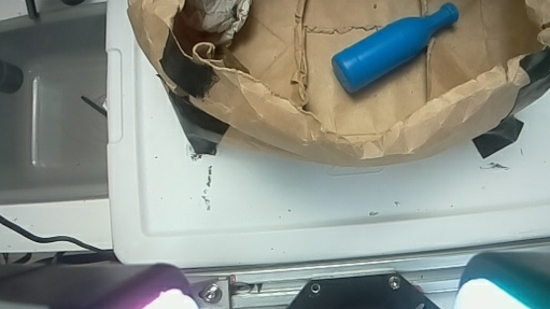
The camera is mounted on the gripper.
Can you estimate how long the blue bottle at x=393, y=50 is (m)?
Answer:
0.114 meters.
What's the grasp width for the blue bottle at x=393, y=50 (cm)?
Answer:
3.3 centimeters.
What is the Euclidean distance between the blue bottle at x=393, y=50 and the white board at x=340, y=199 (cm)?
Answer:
12.5 centimeters.
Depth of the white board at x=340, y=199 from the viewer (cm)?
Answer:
29.0 centimeters.
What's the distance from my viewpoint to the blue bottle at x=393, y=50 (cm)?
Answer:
27.4 centimeters.
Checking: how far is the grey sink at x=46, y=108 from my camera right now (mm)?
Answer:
311 millimeters.
